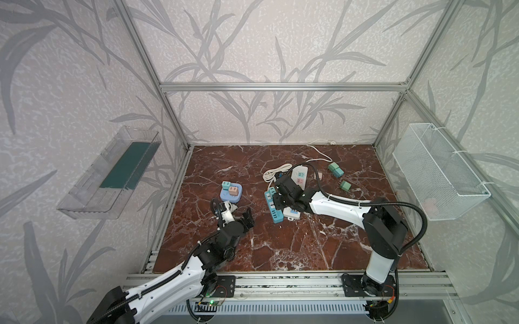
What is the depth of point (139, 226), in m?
0.858
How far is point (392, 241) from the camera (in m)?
0.477
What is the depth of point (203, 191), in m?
1.035
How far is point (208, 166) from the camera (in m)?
1.146
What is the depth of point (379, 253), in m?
0.509
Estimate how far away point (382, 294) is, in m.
0.736
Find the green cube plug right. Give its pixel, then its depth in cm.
(345, 185), 103.4 cm
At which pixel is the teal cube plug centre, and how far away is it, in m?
(226, 185), 0.972 m
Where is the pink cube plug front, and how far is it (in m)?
(233, 191), 0.951 m
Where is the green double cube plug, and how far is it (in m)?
(336, 170), 1.090 m
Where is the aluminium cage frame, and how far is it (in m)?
(162, 87), 0.964 m
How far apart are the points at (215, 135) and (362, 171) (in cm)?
89.8
